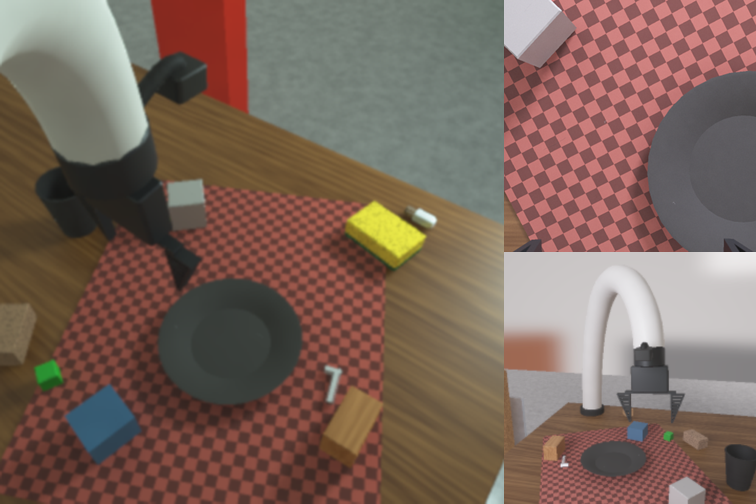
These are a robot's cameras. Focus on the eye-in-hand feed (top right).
**Along the line the hand is pointing, how far ahead of the fingertips does the cube located at (526, 27) lie? Use a full sentence.**
The along-axis distance from the fingertips to the cube located at (526, 27) works out to 7.7cm.

**Suppose you drive the end effector forward by 21cm. Would you still come up short of the plate located at (732, 165)?**
no

**Per the end effector's camera, does it need to go up or down to point at the plate located at (732, 165)? Use a full sentence.**
Per the wrist feed, pointing the jaws at the plate located at (732, 165) needs a move up.

**For a straight-on approach to the cube located at (526, 27), what lateral and vertical repositioning does the gripper need first? Use a full sentence.**
In the wrist camera view, aligning the jaws with the cube located at (526, 27) takes a move of 7.6cm to the left and 12.7cm up.

**If the gripper were to line up with the plate located at (732, 165), would it shift left or right? Use a full sentence.**
Aligning the TCP with the plate located at (732, 165) requires a shift to the right.

